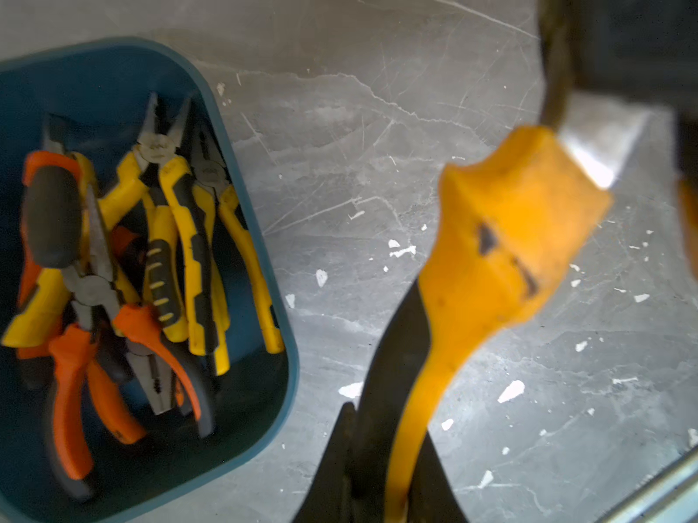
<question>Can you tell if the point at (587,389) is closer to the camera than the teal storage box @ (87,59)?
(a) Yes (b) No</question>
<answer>b</answer>
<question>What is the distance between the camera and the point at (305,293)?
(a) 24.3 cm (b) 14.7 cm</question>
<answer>a</answer>
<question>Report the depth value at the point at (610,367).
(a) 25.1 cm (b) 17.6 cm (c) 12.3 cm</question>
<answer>a</answer>
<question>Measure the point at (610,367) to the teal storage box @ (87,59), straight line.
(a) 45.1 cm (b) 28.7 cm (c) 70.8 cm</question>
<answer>a</answer>
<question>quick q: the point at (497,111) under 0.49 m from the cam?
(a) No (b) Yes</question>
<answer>b</answer>
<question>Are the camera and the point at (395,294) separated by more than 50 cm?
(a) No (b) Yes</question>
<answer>a</answer>
